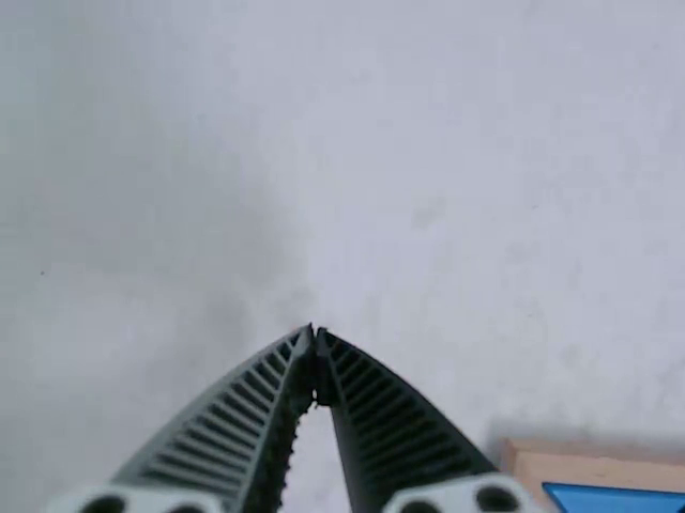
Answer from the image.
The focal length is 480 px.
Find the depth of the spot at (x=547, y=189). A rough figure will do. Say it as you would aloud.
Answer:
Fourteen centimetres
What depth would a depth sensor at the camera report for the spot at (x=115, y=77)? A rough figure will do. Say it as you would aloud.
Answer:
Fourteen centimetres
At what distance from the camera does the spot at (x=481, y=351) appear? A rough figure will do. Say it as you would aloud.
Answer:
Fifteen centimetres
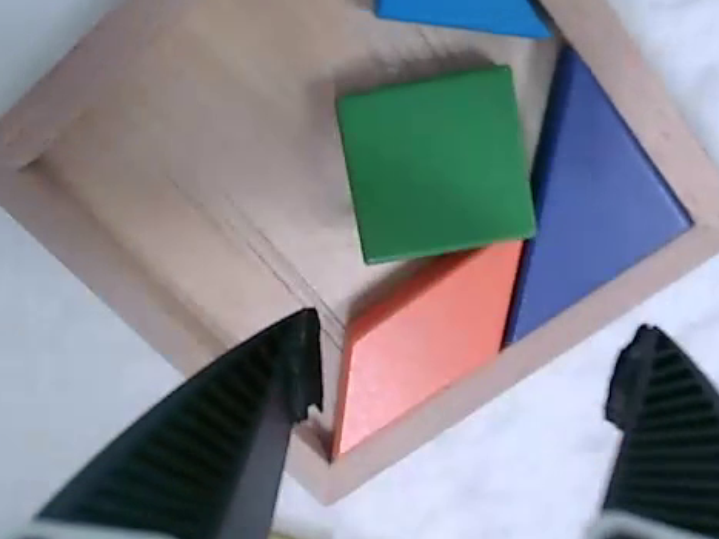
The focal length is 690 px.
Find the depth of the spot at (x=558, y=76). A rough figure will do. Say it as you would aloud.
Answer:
Thirteen centimetres
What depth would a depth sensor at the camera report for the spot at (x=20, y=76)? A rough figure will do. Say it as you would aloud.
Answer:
Fourteen centimetres
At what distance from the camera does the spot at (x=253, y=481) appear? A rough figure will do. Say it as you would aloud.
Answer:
Ten centimetres
